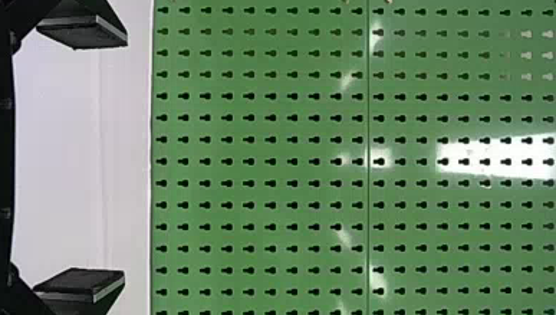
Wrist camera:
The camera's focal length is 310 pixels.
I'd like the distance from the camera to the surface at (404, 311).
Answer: Depth: 71.9 cm.
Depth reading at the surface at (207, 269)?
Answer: Its depth is about 71.9 cm.
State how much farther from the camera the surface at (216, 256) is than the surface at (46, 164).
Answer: by 11.8 cm
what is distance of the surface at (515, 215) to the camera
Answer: The camera is 72.5 cm from the surface at (515, 215).
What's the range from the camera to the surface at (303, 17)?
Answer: 72.5 cm or so.
